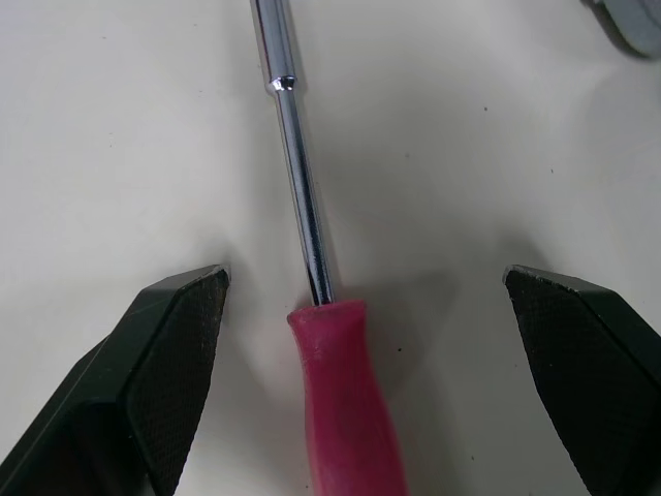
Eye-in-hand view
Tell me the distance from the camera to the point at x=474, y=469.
The point at x=474, y=469 sits about 3.8 in away.
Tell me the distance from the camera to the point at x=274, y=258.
The point at x=274, y=258 sits about 4.0 in away.
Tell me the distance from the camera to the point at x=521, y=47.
The point at x=521, y=47 sits about 4.7 in away.
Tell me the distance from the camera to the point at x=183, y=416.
The point at x=183, y=416 sits about 2.8 in away.
